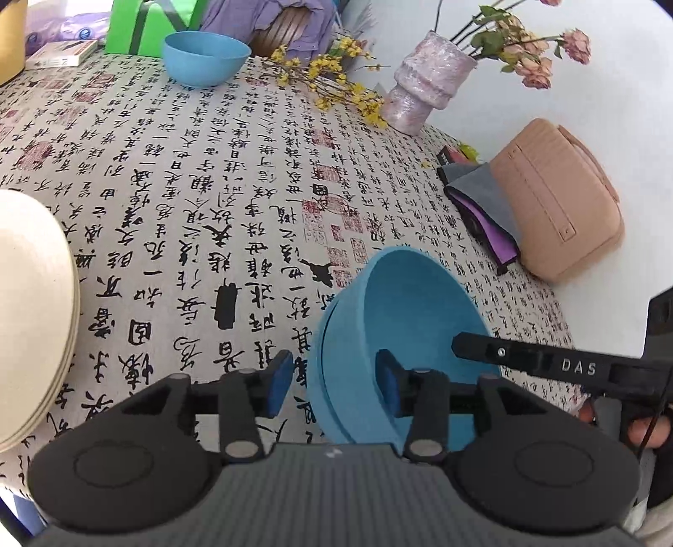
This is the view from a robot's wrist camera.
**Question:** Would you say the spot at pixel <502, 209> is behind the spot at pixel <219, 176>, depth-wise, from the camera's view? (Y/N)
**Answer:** Y.

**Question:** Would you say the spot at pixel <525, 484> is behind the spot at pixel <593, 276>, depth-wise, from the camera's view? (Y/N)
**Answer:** N.

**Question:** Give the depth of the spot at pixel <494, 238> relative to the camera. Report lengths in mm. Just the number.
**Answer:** 494

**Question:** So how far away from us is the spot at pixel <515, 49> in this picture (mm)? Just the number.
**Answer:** 429

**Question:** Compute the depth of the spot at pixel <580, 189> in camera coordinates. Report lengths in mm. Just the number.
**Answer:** 432

